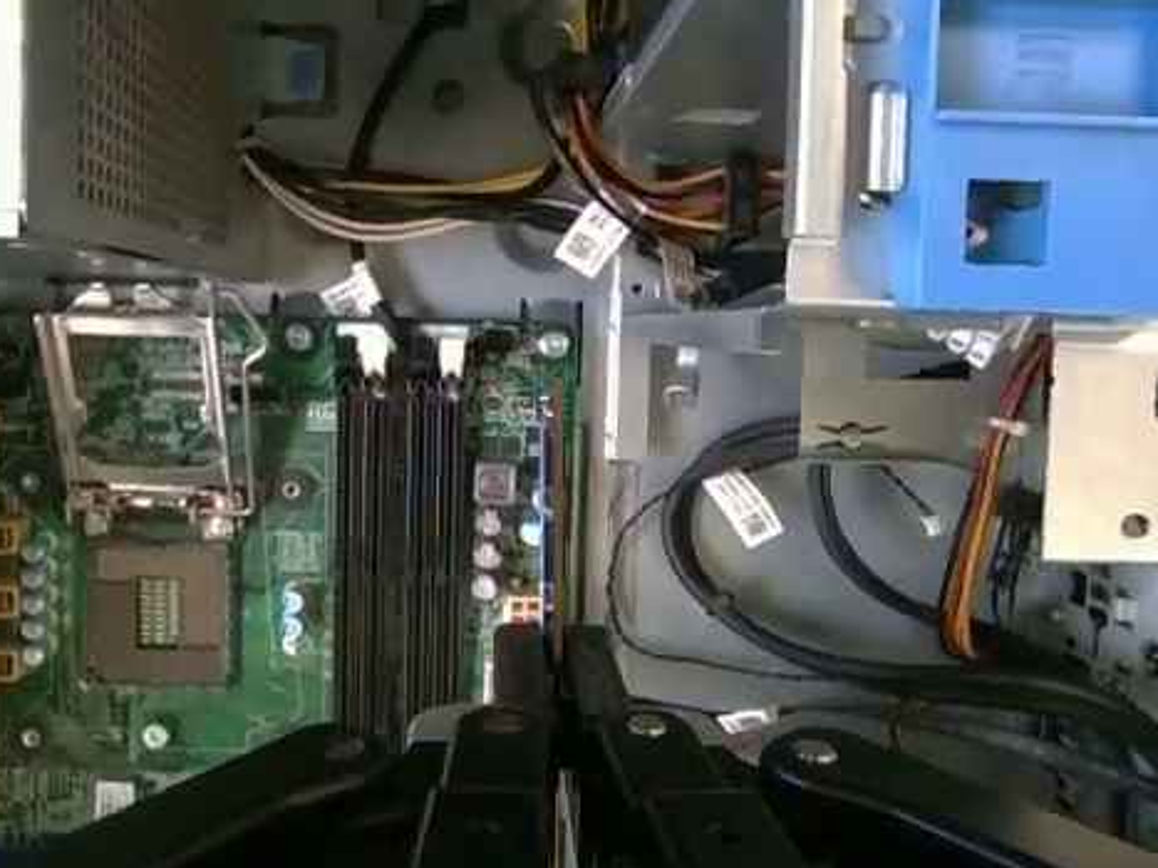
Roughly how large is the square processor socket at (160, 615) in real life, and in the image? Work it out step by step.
Real span ~ 4.1 cm
Endpoints: (90, 615), (231, 615)
Apparent span = 231 - 90 = 141 px
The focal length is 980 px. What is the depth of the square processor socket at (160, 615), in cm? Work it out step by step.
Depth = focal length * real span / apparent span = 980 * 4.1 / 141 = 28.5 cm
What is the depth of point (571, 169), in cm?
23.1
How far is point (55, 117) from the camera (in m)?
0.14
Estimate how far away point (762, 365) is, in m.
0.29
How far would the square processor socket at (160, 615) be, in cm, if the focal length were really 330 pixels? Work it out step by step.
Depth = focal length * real span / apparent span = 330 * 4.1 / 141 = 9.6 cm
